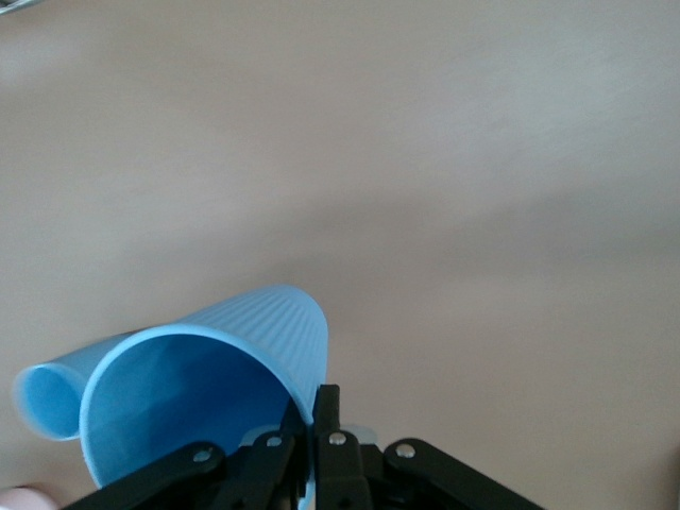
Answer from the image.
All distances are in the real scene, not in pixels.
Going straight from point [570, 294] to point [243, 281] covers 33.0 cm.
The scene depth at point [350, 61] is 37.8 cm.
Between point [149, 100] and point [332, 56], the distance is 19.6 cm.
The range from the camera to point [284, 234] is 42.9 cm.
